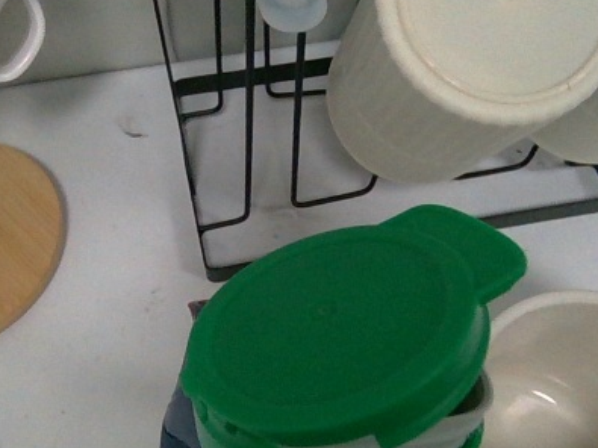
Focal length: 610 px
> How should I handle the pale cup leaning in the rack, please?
Please grip it gently by its sides and lift it clear of the wires before moving it away.
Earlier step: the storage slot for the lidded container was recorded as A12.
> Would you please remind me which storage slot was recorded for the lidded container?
The recorded storage slot was A12.
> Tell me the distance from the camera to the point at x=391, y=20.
0.173 m.
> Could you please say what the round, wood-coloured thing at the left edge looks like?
A flat wooden disc, like a board or coaster.
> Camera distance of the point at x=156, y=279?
0.294 m.
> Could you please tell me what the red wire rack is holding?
The wire rack is black, holding pale cups.
